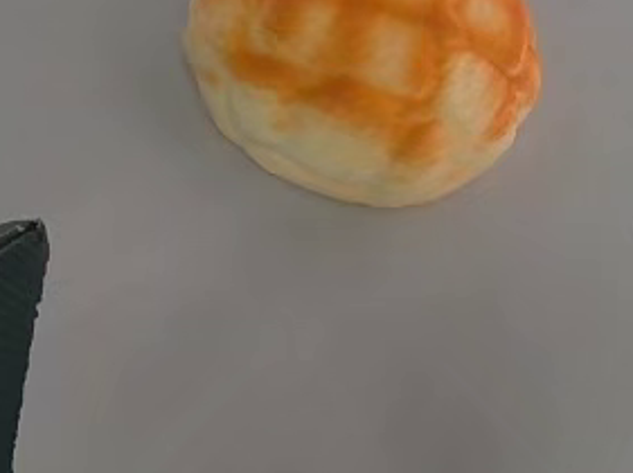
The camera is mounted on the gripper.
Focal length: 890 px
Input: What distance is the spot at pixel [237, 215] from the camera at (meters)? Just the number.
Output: 0.216
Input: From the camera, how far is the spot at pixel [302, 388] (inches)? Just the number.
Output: 7.5
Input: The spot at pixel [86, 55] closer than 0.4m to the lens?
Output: yes
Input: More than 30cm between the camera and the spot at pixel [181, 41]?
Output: no
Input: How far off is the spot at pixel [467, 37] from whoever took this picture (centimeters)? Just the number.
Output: 21.7
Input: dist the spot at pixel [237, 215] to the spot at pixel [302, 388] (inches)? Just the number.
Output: 1.9
